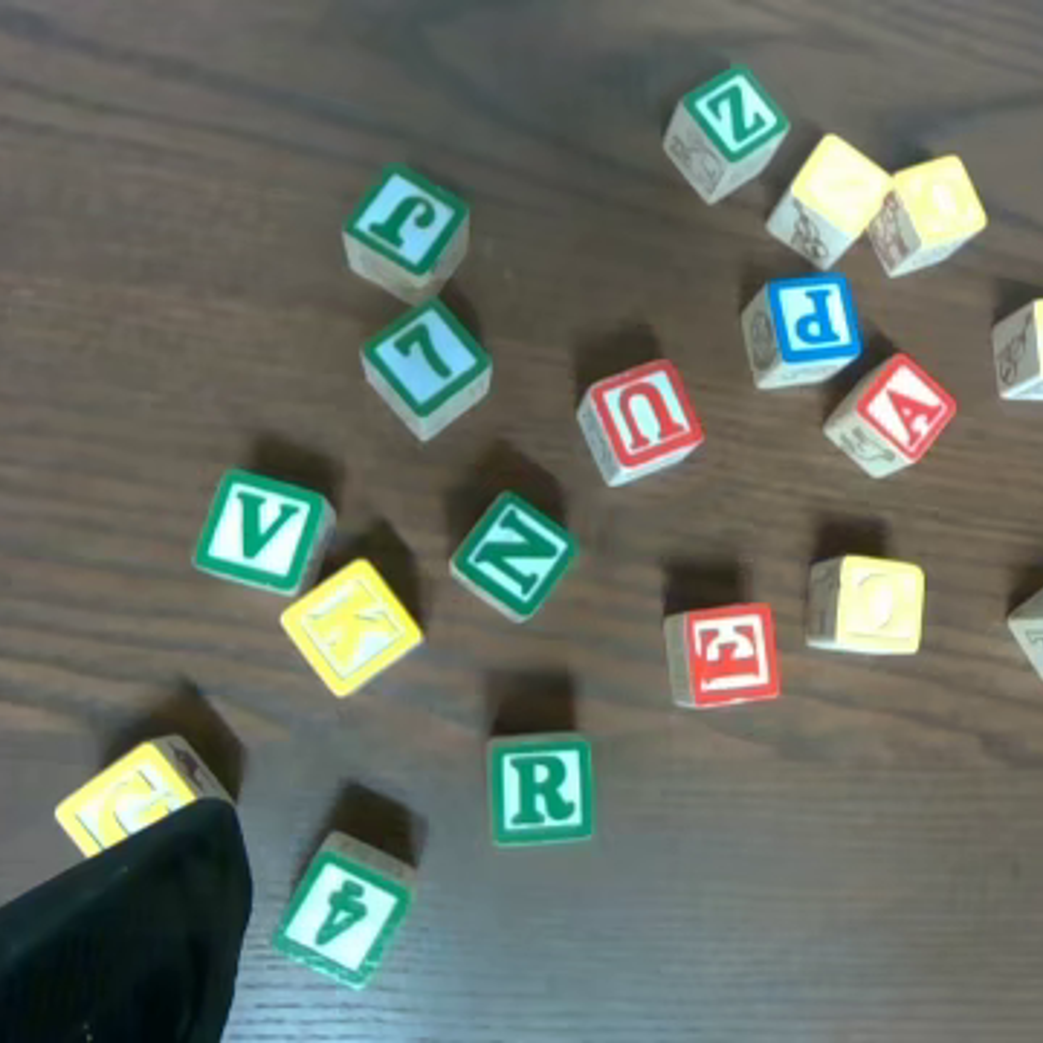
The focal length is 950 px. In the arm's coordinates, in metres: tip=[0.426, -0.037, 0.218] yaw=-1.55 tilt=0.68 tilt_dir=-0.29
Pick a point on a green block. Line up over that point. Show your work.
Green block: pixel (540, 783)
Spot straight below the gripper: (505, 752)
Error right in the picture ≈ 0.011 m
Error up in the picture ≈ -0.009 m
Picture right, in the arm's axes = (cos(yaw), sin(yaw)) = (cos(-1.55), sin(-1.55)) = (0.021, -1.000)
Picture up, in the arm's axes = (-sin(yaw), cos(yaw)) = (1.000, 0.021)
Move = error right · picture right + error up · picture up = 0.011 · (0.021, -1.000) + (-0.009) · (1.000, 0.021) = (-0.009, -0.011) m
Target = tip + move = (0.426, -0.037) + (-0.009, -0.011) = (0.417, -0.048) m
Distance to move = √((-0.009)² + (-0.011)²) = 0.014 m
Lined up to begin with (within 0.02 m)? 0.014 < 0.02, so yes
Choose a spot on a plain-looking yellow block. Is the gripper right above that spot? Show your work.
Plain-looking yellow block: pixel (155, 780)
Spot straight below the gripper: (505, 752)
Error right in the picture ≈ -0.095 m
Error up in the picture ≈ -0.008 m
Picture right, in the arm's axes = (cos(yaw), sin(yaw)) = (cos(-1.55), sin(-1.55)) = (0.021, -1.000)
Picture up, in the arm's axes = (-sin(yaw), cos(yaw)) = (1.000, 0.021)
Move = error right · picture right + error up · picture up = -0.095 · (0.021, -1.000) + (-0.008) · (1.000, 0.021) = (-0.010, 0.095) m
Target = tip + move = (0.426, -0.037) + (-0.010, 0.095) = (0.416, 0.058) m
Distance to move = √((-0.010)² + 0.095²) = 0.096 m
Lined up (within 0.02 m)? 0.096 ≥ 0.02, so no
